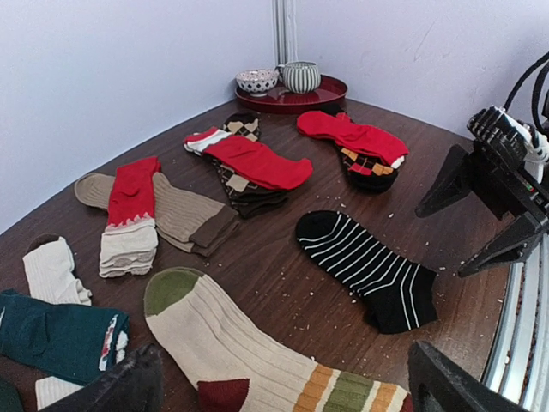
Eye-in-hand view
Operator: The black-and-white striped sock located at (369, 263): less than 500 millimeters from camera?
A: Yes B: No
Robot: A
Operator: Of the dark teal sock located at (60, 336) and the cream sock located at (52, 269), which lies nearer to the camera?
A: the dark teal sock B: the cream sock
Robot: A
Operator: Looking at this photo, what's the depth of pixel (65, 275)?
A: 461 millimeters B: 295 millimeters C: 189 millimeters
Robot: B
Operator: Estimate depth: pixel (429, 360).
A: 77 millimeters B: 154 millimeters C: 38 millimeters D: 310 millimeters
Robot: A
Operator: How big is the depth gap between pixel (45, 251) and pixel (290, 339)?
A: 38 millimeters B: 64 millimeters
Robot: B
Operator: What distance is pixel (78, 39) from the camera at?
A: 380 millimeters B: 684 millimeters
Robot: A
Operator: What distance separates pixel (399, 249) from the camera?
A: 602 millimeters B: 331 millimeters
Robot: B
